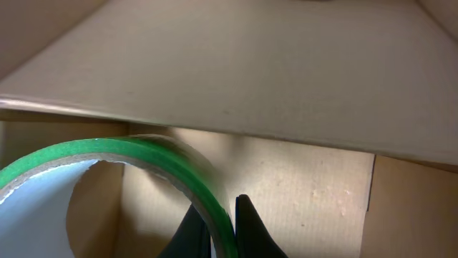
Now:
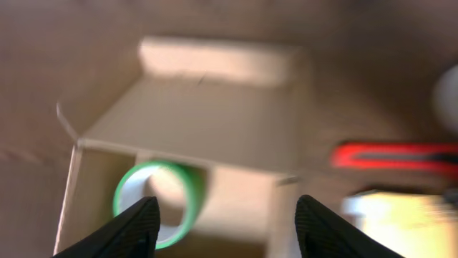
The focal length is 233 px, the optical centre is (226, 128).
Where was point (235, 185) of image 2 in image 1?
[304, 175]
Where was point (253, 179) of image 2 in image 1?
[335, 164]
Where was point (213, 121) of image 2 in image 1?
[306, 52]
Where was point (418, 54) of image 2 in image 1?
out of view
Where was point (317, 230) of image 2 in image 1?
on the gripper
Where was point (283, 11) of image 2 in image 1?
out of view
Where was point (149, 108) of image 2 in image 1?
[158, 29]
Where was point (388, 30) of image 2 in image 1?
out of view
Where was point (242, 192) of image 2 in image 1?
[316, 186]
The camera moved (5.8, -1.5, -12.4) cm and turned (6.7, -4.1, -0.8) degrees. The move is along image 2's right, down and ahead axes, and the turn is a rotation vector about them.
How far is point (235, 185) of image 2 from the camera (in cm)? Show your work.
In image 1: (304, 175)
Lens distortion: small
With the camera's turn undone = (304, 175) rotated by (-6.7, 4.1, 0.8) degrees = (325, 207)
Disparity in x = 325 - 235 = 90 px
Pixels from centre = 325 - 226 = 99 px
Depth = (focal length · move right - pixels from centre · move ahead) / disparity = (233 · 5.8 - 99 · (-12.4)) / 90 = (1351.4 - (-1227.6)) / 90 = 2579 / 90 = 28.7 cm
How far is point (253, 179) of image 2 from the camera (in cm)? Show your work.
In image 1: (335, 164)
Lens distortion: small
With the camera's turn undone = (335, 164) rotated by (-6.7, 4.1, 0.8) degrees = (359, 196)
Disparity in x = 359 - 253 = 106 px
Pixels from centre = 359 - 226 = 133 px
Depth = (focal length · move right - pixels from centre · move ahead) / disparity = (233 · 5.8 - 133 · (-12.4)) / 106 = (1351.4 - (-1649.2)) / 106 = 3000.6 / 106 = 28.3 cm
